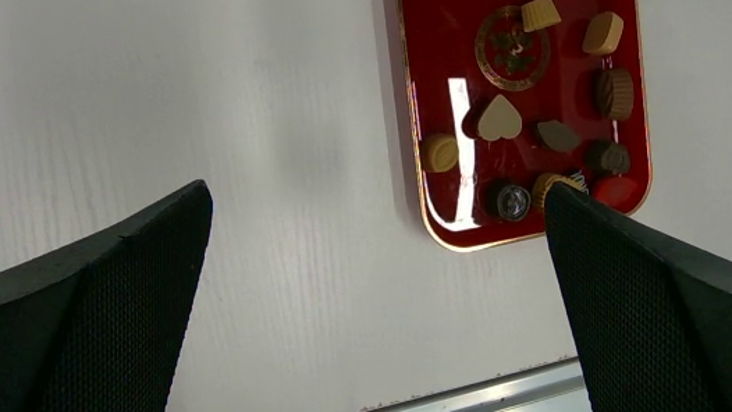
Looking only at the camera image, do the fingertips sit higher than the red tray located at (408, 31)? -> no
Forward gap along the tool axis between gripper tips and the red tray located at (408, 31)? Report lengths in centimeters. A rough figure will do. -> 18
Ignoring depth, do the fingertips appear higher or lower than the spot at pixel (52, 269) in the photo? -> higher
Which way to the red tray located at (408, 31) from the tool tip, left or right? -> right
